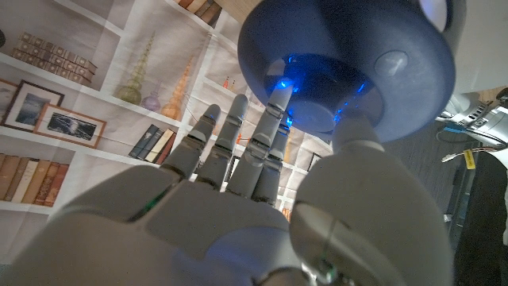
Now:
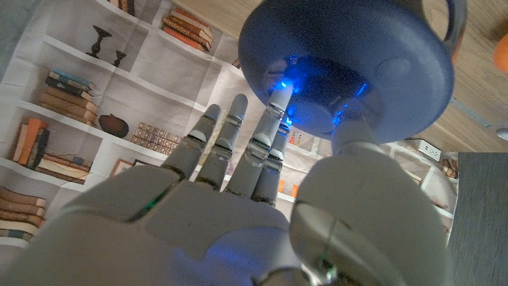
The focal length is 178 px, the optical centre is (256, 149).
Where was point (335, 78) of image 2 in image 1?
moved
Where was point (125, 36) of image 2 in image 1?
out of view
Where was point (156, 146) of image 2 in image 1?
[54, 67]
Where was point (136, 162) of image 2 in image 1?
[24, 83]
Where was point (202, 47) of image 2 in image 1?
out of view
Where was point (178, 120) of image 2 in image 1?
[83, 39]
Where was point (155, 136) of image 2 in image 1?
[50, 53]
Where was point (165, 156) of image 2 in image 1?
[69, 81]
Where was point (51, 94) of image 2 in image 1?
out of view
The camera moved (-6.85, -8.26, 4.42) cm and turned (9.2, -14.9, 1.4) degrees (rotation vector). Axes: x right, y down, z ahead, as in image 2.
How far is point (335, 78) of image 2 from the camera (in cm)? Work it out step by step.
In image 1: it moved, so can't triangulate
Depth by eye ~ 11.3 cm
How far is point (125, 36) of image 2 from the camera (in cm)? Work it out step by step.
In image 1: out of view, so can't triangulate
Depth by eye ~ 50.7 cm
